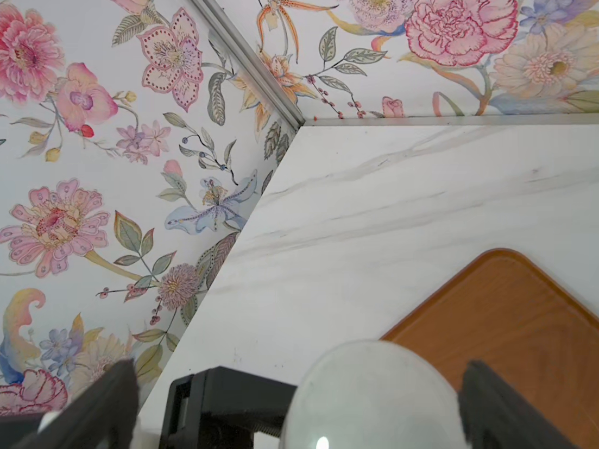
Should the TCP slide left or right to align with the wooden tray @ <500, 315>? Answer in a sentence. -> To bring the tool in line with the wooden tray @ <500, 315>, nudge it right.
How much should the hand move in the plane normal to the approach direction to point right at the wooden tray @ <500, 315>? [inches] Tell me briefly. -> Shift 9.0in right and 8.9in down.
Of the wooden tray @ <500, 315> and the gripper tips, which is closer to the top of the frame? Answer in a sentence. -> The wooden tray @ <500, 315> is nearer the top of the frame than the gripper tips.
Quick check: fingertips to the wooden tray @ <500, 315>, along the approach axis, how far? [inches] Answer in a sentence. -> The forward offset of the wooden tray @ <500, 315> from the gripper's fingertips along the tool axis is 9.8in.
